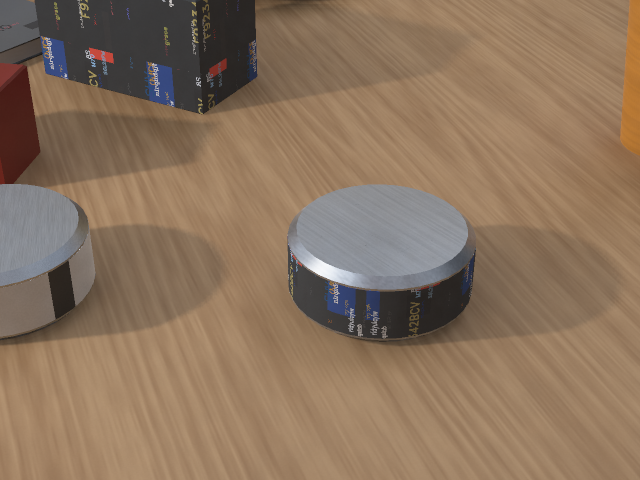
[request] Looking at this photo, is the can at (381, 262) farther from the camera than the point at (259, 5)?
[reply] no
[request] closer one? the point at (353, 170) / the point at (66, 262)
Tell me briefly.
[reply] I'd say the point at (66, 262).
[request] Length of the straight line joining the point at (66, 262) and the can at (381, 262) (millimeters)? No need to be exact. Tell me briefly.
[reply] Estimated: 137 mm.
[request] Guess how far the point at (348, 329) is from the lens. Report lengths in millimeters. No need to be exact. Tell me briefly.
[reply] Estimated at 456 mm.
